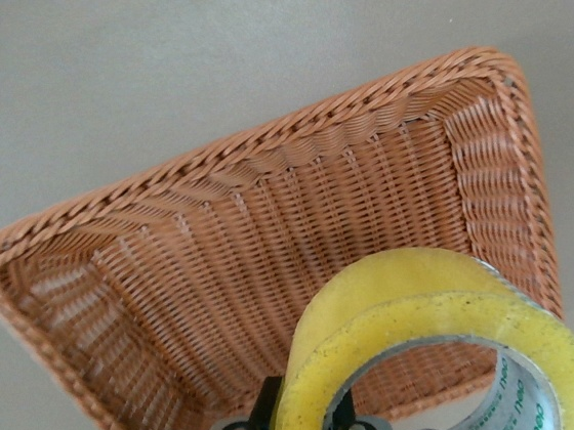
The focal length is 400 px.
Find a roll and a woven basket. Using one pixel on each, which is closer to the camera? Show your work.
Roll: at (441, 337), depth ≈ 12.0 cm
Woven basket: at (255, 255), depth ≈ 30.5 cm
Depths: 12.0 < 30.5
Answer: roll
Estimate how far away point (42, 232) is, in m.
0.22
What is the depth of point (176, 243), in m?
0.29
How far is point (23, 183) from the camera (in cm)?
26.9
